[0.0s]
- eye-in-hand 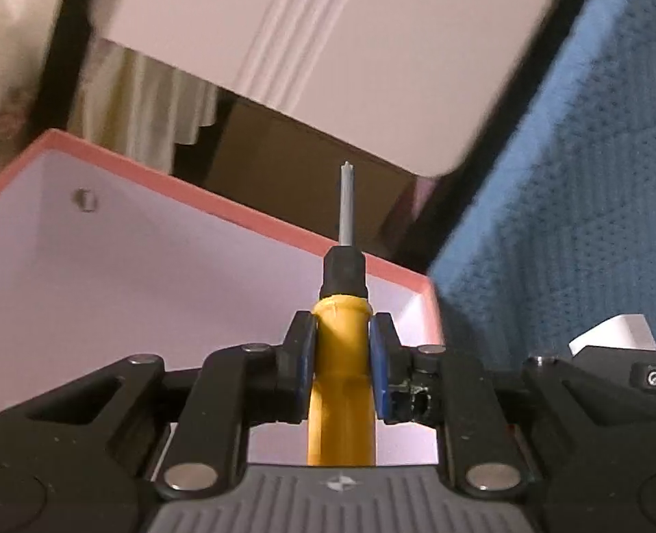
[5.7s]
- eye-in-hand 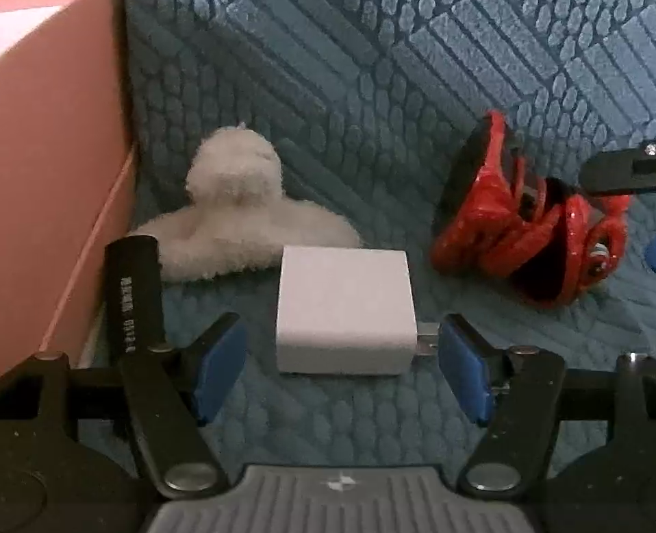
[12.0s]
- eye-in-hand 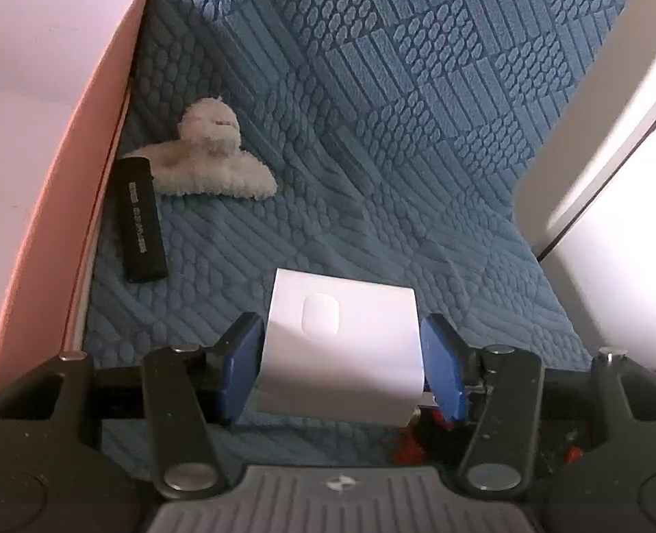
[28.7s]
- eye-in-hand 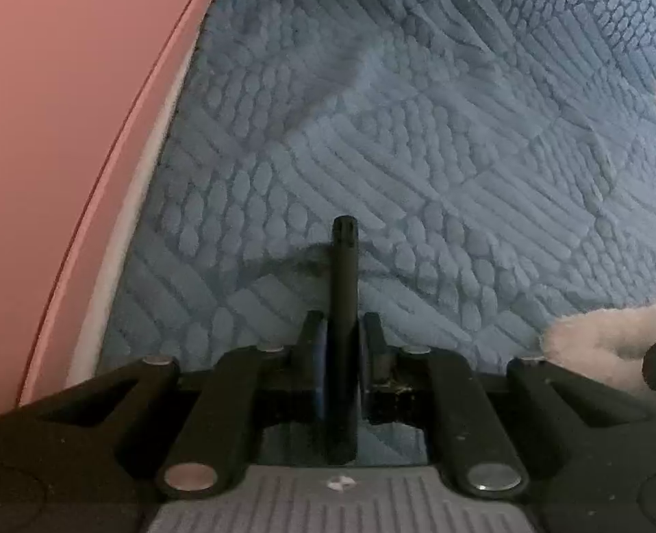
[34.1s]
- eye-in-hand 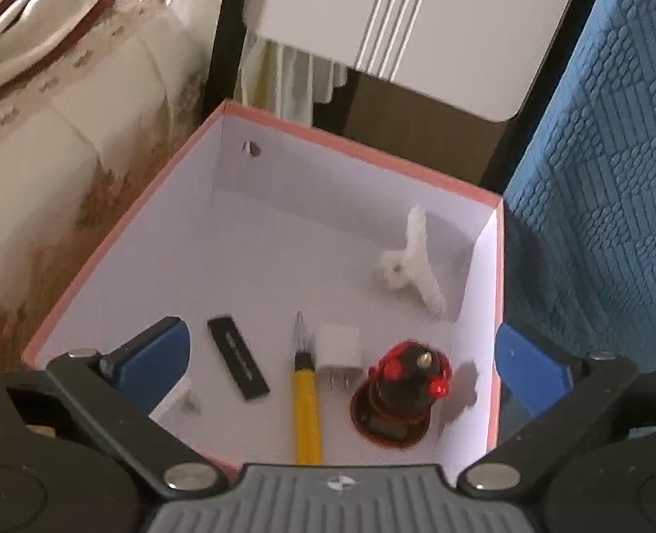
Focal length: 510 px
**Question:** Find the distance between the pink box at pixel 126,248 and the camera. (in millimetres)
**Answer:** Approximately 382 mm.

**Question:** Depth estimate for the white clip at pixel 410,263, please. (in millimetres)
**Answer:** Approximately 512 mm.

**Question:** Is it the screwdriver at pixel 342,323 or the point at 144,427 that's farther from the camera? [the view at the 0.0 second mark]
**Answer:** The screwdriver at pixel 342,323.

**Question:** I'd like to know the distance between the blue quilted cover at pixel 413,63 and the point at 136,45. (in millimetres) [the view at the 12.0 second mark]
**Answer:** Approximately 200 mm.

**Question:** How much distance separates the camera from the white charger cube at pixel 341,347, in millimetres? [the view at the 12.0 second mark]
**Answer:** Approximately 146 mm.

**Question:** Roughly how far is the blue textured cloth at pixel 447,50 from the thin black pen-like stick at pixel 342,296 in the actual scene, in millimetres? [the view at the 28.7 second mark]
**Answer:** Approximately 223 mm.

